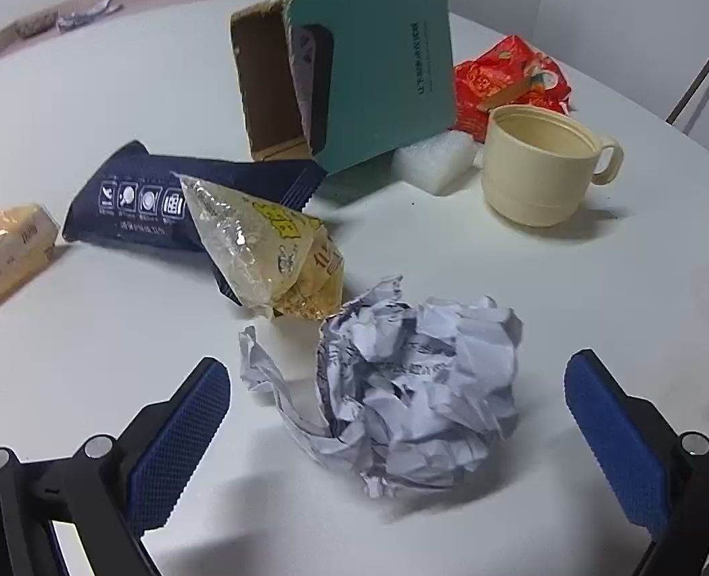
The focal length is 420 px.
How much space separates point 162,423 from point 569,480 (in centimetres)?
13.2

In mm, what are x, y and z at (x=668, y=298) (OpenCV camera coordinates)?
(173, 11, 184)

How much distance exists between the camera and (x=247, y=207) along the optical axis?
0.124 meters

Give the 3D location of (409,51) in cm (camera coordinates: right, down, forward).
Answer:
(3.0, -13.9, 21.6)

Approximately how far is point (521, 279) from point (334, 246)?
9.6 cm

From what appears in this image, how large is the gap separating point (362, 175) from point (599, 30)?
199.3 cm

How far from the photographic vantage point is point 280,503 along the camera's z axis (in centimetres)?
12.4

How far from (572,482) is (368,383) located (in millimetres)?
88

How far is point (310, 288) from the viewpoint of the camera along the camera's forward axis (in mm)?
167

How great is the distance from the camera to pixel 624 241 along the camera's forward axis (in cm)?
21.7

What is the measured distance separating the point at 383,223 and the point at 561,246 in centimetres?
10.3

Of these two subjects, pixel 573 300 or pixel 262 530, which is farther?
pixel 573 300

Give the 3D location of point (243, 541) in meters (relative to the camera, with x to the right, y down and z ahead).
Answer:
(-0.037, 0.083, 0.114)

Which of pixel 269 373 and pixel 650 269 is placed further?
pixel 650 269

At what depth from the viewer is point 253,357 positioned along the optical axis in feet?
0.455

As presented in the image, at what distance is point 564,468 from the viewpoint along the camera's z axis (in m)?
0.129

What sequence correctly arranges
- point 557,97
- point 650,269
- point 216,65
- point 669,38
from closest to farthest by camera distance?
point 650,269 < point 557,97 < point 216,65 < point 669,38

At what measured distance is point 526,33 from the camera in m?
1.806

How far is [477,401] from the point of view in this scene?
100 millimetres

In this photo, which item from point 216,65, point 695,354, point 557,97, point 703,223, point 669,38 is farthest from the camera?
point 669,38

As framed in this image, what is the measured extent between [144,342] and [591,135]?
10.12 inches

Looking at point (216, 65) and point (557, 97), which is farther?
point (216, 65)

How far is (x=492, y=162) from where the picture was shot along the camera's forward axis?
0.210m
